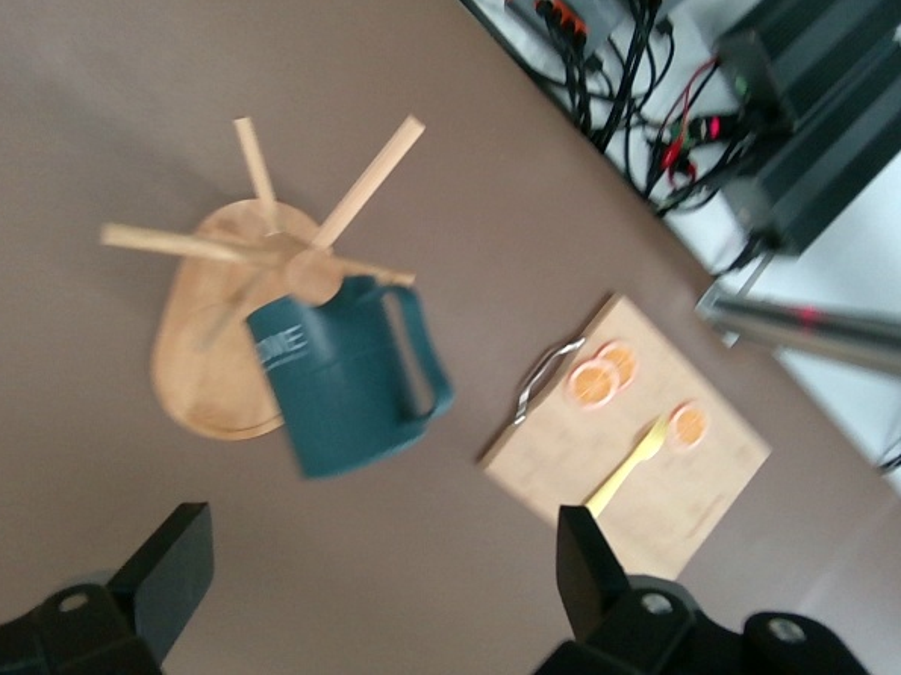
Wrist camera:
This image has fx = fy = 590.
Distance of the handle @ (405, 295) from the gripper fingertips?
Around 16.8 cm
